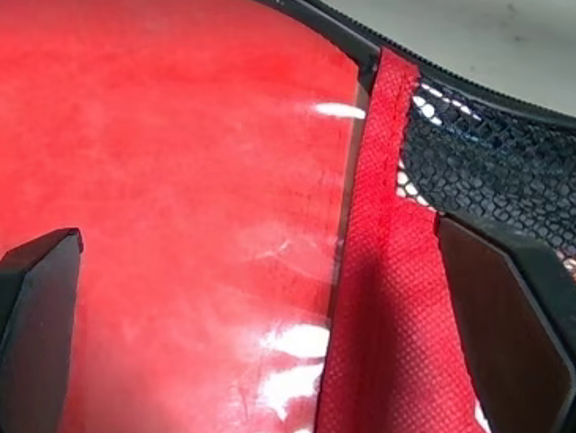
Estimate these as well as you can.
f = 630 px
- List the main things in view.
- In view are a clear plastic sheet over red material, a red fabric strip, red fabric, black mesh, a dark zipper-like edge, a pale surface and two dark gripper fingers.
- So how far away from us is point column 240, row 188 in this picture? Round it.
- 10 cm
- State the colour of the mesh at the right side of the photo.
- The mesh is black.
- Looking at this photo, what's the depth of the spot at column 27, row 138? Round it.
- 10 cm
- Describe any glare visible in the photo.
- Bright white reflections show on the shiny plastic surface, mainly near the bottom centre, with a smaller one higher up.
